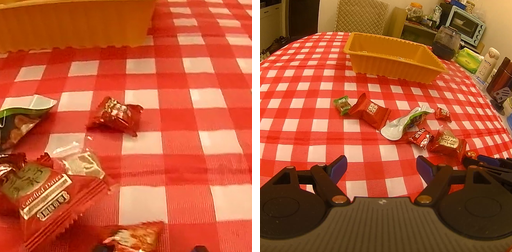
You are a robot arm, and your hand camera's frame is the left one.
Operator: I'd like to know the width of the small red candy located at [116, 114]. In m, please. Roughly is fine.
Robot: 0.02 m, roughly.
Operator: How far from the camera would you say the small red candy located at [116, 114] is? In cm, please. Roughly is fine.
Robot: I'd say 23 cm.
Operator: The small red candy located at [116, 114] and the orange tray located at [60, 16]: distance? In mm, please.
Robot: Roughly 146 mm.
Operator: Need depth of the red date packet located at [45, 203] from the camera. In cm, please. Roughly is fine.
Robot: The depth is 16 cm.
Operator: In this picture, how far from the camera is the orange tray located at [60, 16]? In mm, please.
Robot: Around 296 mm.
